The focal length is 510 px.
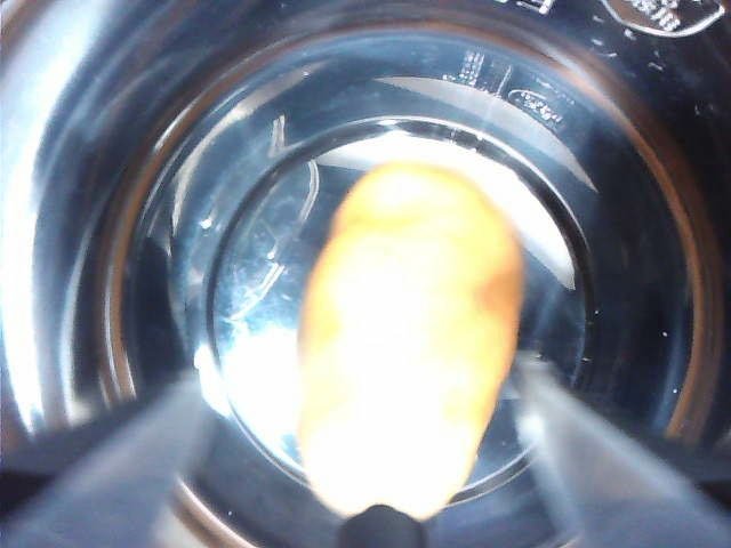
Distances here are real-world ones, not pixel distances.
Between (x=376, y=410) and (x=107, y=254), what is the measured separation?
9.5 centimetres

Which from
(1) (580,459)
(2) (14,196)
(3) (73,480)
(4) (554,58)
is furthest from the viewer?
(4) (554,58)

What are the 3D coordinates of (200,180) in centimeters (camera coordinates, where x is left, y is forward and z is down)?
(5.4, 16.0, -2.8)

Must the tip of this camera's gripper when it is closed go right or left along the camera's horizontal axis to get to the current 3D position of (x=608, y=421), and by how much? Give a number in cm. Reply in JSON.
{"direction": "right", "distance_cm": 4.5}

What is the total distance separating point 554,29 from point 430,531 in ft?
0.513

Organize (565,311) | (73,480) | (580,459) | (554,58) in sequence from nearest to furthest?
1. (73,480)
2. (580,459)
3. (554,58)
4. (565,311)

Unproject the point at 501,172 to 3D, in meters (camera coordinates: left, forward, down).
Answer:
(-0.044, 0.176, -0.034)

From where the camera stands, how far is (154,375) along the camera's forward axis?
16.4cm

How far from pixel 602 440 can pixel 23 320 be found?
14.0 centimetres

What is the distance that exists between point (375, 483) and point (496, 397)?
0.119ft

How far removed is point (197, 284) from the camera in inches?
7.00

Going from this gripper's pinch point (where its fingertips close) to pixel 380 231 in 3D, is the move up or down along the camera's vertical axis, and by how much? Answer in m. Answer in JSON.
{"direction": "up", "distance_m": 0.036}

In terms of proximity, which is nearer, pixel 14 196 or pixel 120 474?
pixel 120 474

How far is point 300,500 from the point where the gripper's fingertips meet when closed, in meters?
0.061

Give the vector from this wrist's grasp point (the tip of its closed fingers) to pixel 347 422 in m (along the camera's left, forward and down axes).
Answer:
(0.006, -0.017, 0.008)

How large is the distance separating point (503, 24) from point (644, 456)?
0.390 feet

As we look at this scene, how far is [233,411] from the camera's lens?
18.1 centimetres

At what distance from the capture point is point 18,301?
13.2cm

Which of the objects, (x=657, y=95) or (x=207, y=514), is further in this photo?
(x=207, y=514)

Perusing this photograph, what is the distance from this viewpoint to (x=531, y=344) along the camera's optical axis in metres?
0.181

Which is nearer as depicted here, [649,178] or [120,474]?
[120,474]

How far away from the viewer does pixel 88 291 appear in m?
0.155

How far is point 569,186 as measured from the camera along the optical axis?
0.173 metres

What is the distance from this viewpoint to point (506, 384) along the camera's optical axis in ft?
0.427

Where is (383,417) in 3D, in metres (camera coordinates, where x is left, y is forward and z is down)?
(-0.002, 0.116, 0.033)

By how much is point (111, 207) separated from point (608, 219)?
15.3 centimetres

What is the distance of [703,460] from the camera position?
3.48 inches
